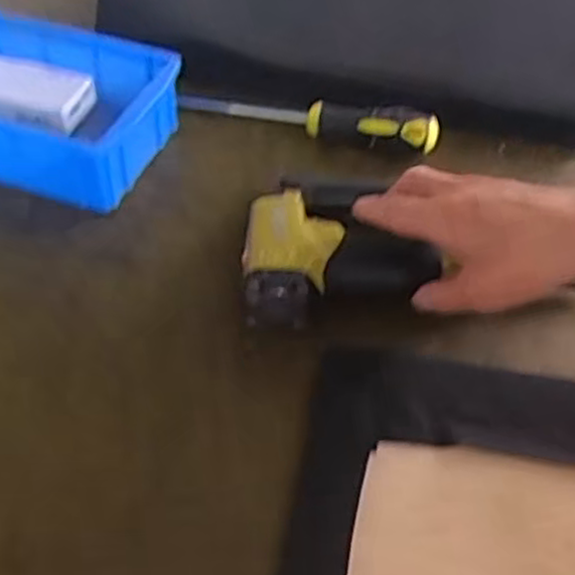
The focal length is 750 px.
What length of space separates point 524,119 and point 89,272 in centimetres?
40.3

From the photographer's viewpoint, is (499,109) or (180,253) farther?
(499,109)

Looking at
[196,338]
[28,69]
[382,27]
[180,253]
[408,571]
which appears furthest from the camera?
[382,27]

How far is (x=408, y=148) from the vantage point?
0.638 meters

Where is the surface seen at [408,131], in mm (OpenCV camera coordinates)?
(101, -128, 633)

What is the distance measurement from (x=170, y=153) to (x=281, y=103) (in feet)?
0.354

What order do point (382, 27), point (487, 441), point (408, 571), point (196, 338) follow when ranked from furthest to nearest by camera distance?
1. point (382, 27)
2. point (196, 338)
3. point (487, 441)
4. point (408, 571)

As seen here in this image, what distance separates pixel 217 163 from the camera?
0.623 m

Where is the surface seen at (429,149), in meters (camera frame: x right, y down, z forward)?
(0.121, -0.116, 0.644)

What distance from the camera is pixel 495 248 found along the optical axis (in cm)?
43.3

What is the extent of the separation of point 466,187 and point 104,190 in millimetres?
259

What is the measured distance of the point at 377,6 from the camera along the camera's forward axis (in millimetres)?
787

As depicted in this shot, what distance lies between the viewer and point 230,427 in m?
0.453

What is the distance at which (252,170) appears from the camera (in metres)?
0.621

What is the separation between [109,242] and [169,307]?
8.0cm

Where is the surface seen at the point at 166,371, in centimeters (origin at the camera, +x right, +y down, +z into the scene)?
(-7.8, 5.5, 47.9)

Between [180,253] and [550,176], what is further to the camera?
[550,176]

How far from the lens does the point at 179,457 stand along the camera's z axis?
44.0 cm

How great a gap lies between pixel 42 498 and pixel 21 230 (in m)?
0.219

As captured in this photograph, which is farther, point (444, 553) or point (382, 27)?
point (382, 27)

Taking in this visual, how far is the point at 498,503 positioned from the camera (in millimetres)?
412

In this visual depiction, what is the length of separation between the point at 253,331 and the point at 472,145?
0.291m

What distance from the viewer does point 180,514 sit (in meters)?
0.417
